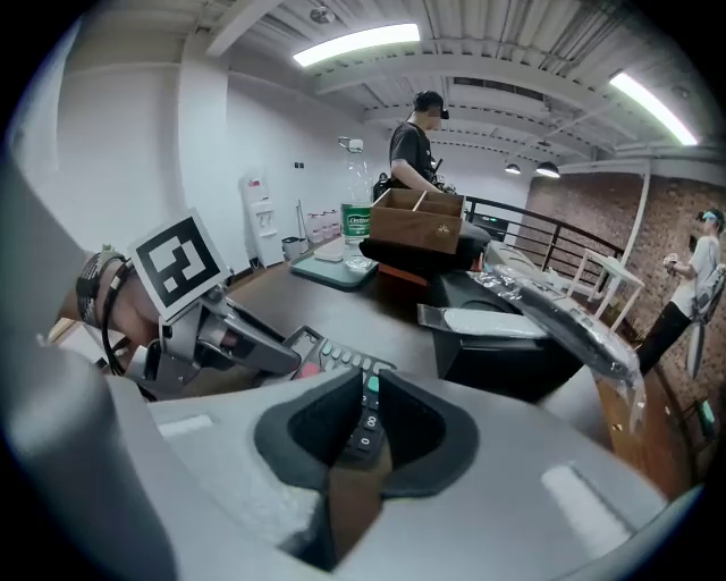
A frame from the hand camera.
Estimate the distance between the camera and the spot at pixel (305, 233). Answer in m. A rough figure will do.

Approx. 3.1 metres.

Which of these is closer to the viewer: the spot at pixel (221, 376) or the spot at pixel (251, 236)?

The spot at pixel (221, 376).

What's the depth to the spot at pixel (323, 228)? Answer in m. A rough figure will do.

Approx. 3.3 metres.

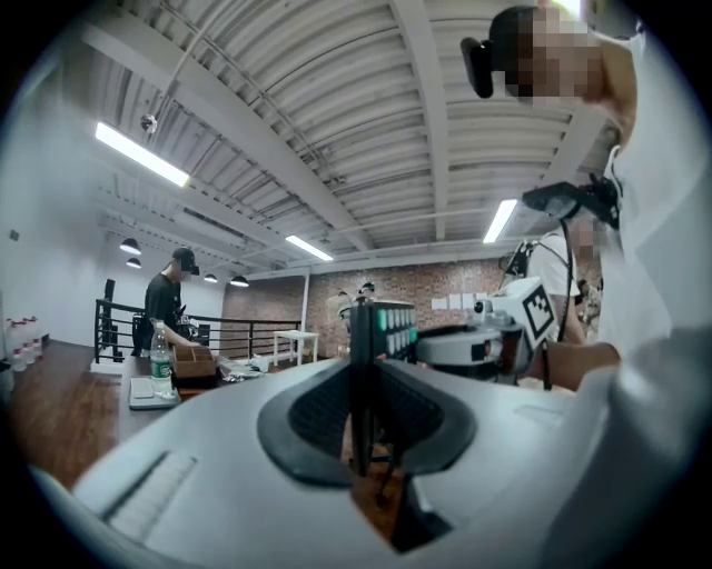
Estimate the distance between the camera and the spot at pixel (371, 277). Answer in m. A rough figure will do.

Approx. 4.3 metres.

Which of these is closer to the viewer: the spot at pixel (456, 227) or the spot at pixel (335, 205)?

The spot at pixel (335, 205).

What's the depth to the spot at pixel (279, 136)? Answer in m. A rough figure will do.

Approx. 1.5 metres.

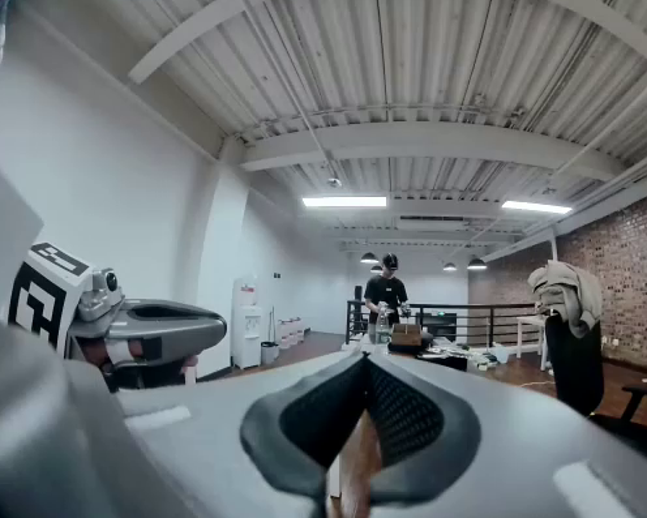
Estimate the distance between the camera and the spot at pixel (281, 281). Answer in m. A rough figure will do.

Approx. 4.2 metres.

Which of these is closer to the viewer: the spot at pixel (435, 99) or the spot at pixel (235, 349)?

The spot at pixel (435, 99).

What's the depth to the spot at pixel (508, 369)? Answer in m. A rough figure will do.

Approx. 2.0 metres.

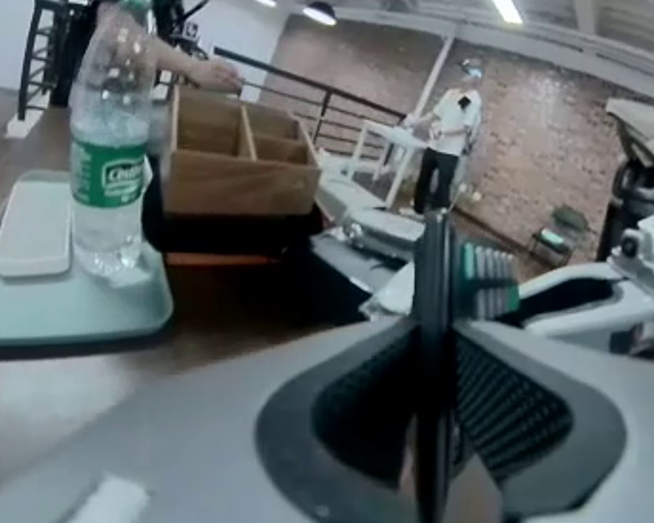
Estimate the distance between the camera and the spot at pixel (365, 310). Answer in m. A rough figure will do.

Approx. 0.3 metres.

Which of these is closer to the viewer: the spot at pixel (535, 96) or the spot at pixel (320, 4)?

The spot at pixel (535, 96).

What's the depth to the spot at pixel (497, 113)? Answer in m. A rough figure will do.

Approx. 3.0 metres.

